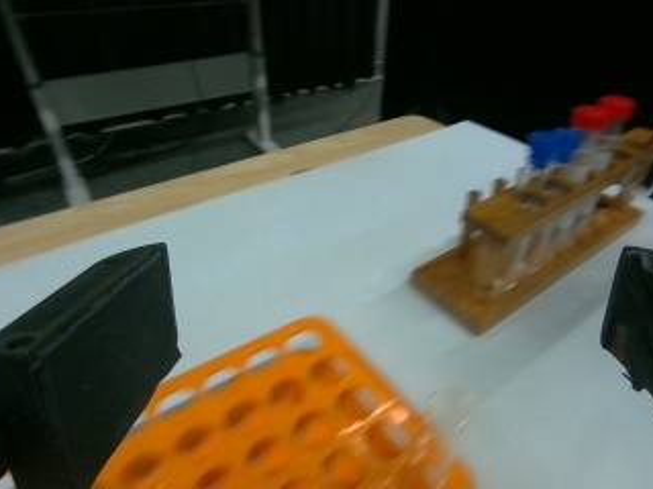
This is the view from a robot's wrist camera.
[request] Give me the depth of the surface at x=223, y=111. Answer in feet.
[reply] 7.5 ft.
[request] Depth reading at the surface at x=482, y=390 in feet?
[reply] 0.9 ft.
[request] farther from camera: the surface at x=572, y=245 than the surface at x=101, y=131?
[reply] No.
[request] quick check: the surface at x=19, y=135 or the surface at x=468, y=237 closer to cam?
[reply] The surface at x=468, y=237.
